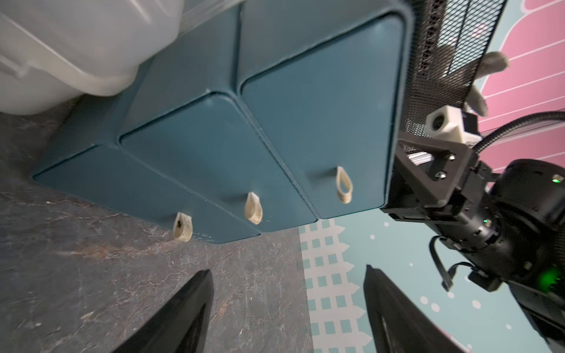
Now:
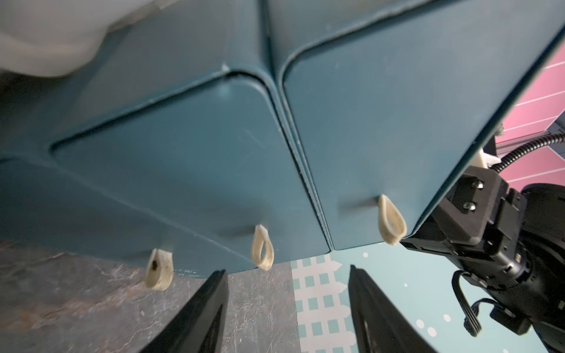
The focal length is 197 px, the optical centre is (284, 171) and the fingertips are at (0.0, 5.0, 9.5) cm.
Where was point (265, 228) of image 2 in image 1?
[255, 195]
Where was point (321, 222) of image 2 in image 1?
[298, 190]
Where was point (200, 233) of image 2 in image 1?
[209, 199]
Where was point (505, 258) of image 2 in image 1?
[466, 218]
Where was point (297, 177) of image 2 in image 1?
[267, 153]
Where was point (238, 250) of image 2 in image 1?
[238, 215]
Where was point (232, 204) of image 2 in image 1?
[226, 175]
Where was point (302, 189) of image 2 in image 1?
[274, 162]
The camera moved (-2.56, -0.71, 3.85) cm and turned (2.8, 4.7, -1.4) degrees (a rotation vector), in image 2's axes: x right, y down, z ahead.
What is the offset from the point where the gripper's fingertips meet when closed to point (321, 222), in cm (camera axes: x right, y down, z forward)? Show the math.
Match in image 1: (298, 190)
Lens distortion: small
Without the rotation = (298, 190) rotated by (-2.8, -4.7, 1.4) degrees = (281, 200)
Disparity in x = 281 - 321 = -40 px
Pixels from centre = 281 - 284 = -3 px
Depth = (focal length * move right - pixels from centre * move ahead) / disparity = (197 * (-2.56) - (-3) * 3.85) / (-40) = (-504.32 - (-11.55)) / (-40) = -492.77 / (-40) = 12.3 cm
Right of the camera ~ 2.3 cm
Down from the camera ~ 3.0 cm
Offset = (right, down, depth) - fingertips = (2.3, 3.0, 12.3) - (0.0, 5.0, 9.5) = (2.3, -2.0, 2.8) cm
Would closing now pinch that exact spot? no
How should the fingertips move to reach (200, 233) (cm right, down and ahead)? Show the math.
Match in image 1: (209, 199)
Lens distortion: small
Without the rotation = (209, 199) rotated by (-2.8, -4.7, 1.4) degrees = (188, 208)
Disparity in y = 208 - 233 = -25 px
Pixels from centre = 208 - 171 = 37 px
Depth = (focal length * move down - pixels from centre * move ahead) / disparity = (197 * (-0.71) - 37 * 3.85) / (-25) = (-139.87 - 142.45) / (-25) = -282.32 / (-25) = 11.3 cm
Right of the camera ~ -4.9 cm
Down from the camera ~ 3.4 cm
Offset = (right, down, depth) - fingertips = (-4.9, 3.4, 11.3) - (0.0, 5.0, 9.5) = (-4.9, -1.6, 1.8) cm
Would closing now pinch that exact spot? no
